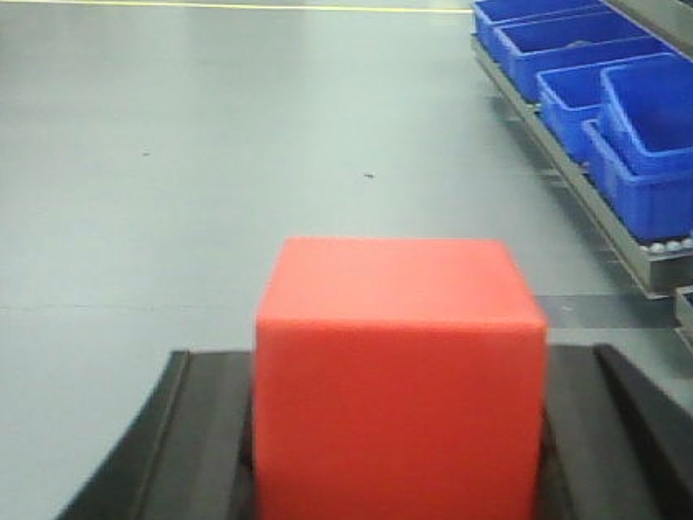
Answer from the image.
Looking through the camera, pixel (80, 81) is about 3.35 m away.
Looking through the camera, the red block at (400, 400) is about 0.11 m away.
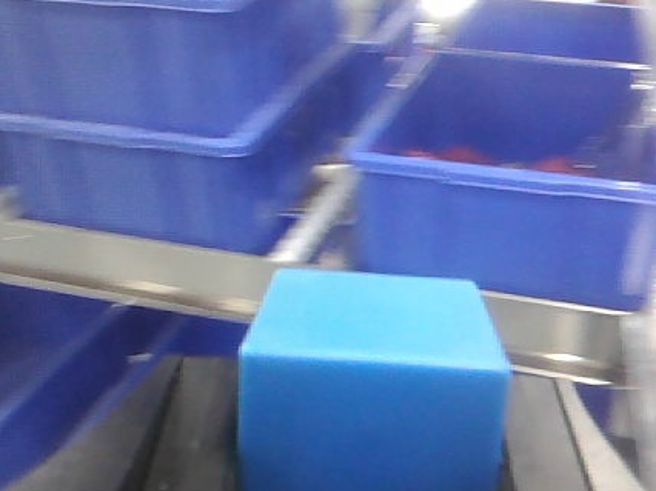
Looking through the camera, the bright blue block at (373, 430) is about 0.10 m away.
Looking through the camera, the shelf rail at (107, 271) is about 0.97 m away.
